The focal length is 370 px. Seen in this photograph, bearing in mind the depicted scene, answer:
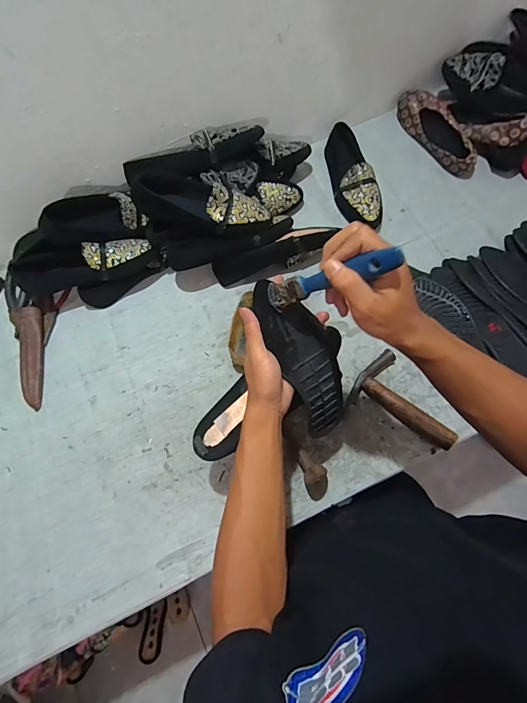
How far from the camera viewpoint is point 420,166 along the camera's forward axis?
79.8 cm

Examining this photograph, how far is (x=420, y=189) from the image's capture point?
78.1 centimetres

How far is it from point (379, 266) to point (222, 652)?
0.350 meters

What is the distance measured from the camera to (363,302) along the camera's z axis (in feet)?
1.077

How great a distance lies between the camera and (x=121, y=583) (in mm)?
555

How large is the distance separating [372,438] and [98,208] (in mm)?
613

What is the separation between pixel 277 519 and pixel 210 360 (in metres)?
0.357

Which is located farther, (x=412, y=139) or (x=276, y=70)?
(x=412, y=139)

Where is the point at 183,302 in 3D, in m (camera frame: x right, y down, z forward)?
(-0.156, -0.095, 0.722)

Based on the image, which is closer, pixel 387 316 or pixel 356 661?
pixel 356 661

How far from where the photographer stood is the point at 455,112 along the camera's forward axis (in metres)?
0.784

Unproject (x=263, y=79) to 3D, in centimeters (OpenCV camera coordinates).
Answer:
(0.0, -48.5, 66.0)

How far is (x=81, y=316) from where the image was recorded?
0.718m

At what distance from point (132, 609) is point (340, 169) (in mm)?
888

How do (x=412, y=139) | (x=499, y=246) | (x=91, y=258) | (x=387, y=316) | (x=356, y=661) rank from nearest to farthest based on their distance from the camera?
(x=356, y=661)
(x=387, y=316)
(x=91, y=258)
(x=499, y=246)
(x=412, y=139)

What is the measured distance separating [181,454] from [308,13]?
738 millimetres

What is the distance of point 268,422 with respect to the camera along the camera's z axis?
41.0 centimetres

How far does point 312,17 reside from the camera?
1.939ft

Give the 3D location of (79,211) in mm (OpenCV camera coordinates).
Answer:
(-311, -237, 624)

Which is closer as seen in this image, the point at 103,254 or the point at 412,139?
the point at 103,254

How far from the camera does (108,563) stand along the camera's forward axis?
0.566 m

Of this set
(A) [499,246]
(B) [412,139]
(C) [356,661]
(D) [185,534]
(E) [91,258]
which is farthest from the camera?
(B) [412,139]

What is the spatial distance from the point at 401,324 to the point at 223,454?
0.909 ft
